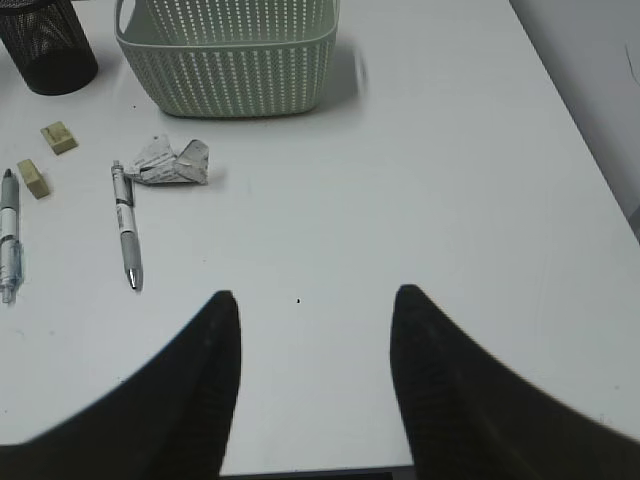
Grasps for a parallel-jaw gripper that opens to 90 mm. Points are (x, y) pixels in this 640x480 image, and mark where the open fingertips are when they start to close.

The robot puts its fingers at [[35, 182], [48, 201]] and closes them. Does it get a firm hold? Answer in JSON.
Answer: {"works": false, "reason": "finger_hits_object"}

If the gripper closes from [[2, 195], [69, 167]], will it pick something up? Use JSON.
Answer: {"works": true}

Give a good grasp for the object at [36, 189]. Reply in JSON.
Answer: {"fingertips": [[17, 192], [56, 174]]}

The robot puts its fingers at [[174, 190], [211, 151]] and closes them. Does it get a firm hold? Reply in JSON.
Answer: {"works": true}

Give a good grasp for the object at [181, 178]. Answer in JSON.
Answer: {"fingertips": [[133, 150], [219, 172]]}

